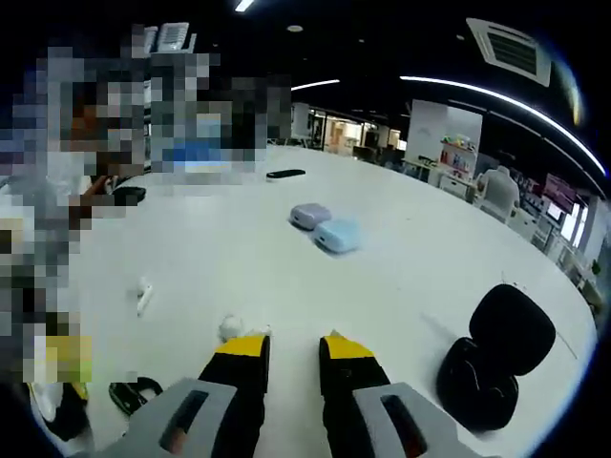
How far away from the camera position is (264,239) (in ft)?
0.761

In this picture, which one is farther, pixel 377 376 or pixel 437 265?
pixel 437 265

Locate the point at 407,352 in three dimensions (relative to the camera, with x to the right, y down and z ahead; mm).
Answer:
(79, 80, 114)

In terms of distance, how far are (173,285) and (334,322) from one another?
0.140m

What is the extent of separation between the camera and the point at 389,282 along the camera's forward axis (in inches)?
7.15

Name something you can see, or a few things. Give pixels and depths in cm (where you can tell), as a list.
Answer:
- pale blue case (336,236): 21.3 cm
- earbud (232,328): 12.2 cm
- black case (494,363)
- bench (382,287): 17.5 cm
- lilac case (309,215): 25.4 cm

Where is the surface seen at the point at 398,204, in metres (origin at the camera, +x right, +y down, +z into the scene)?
(0.223, -0.082, 0.403)

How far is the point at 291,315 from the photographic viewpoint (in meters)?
0.143

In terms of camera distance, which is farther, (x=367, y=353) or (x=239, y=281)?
(x=239, y=281)

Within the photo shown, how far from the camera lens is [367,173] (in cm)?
69.7

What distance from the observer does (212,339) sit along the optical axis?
11.6cm

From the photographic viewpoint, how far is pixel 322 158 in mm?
889

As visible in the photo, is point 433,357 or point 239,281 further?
point 239,281

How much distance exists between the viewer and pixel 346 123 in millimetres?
4786

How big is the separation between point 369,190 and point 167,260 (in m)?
0.456

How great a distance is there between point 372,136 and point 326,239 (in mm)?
5729

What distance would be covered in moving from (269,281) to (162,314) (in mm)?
97

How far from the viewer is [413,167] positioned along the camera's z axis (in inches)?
128.73
